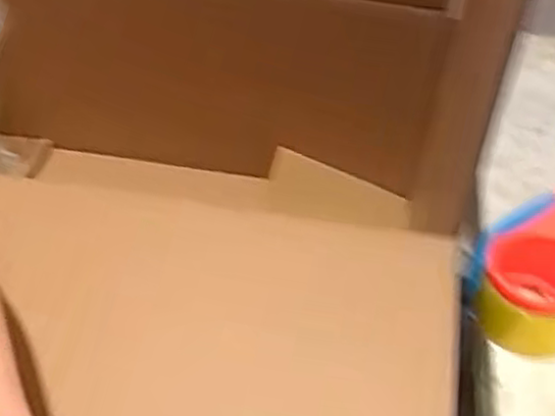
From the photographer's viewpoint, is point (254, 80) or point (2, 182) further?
point (254, 80)

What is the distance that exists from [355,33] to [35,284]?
532 mm

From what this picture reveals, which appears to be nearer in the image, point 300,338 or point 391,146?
point 300,338

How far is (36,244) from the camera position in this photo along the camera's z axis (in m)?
0.63

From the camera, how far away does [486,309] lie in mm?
546

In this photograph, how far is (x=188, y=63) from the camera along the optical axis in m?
1.06

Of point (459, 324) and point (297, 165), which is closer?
point (459, 324)

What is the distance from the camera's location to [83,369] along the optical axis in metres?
0.65

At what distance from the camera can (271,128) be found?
1095mm

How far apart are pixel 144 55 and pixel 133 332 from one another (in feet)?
1.81

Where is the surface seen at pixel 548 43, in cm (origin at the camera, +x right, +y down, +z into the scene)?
(36.2, -22.0, 94.7)

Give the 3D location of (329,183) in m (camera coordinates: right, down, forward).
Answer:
(0.079, -0.039, 1.111)

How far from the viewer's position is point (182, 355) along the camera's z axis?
0.64 meters

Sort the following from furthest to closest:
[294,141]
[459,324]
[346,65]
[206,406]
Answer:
[294,141] > [346,65] > [206,406] > [459,324]

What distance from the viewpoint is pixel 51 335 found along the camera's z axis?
0.65m

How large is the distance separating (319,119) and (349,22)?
16.6 cm

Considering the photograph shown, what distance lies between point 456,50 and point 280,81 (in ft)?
0.85

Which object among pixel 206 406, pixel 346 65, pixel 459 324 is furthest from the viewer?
pixel 346 65

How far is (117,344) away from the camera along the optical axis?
0.65 meters

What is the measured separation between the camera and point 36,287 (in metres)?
0.64

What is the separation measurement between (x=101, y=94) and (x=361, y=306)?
0.71 m

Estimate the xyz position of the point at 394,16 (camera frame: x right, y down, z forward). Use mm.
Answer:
(148, -242, 906)

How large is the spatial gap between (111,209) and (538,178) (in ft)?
1.33
